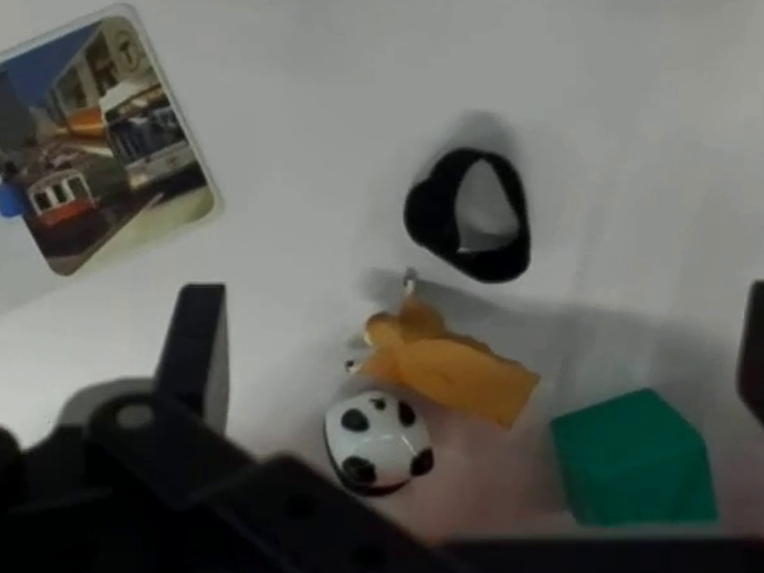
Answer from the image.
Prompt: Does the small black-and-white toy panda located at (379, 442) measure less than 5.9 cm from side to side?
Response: Yes.

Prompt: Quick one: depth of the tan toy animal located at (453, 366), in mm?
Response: 228 mm.

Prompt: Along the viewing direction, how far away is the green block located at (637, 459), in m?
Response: 0.230 m.

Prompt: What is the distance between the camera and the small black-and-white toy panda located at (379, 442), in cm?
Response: 22.6 cm.

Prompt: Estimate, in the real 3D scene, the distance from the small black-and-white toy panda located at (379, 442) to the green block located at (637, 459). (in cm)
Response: 6.2 cm.

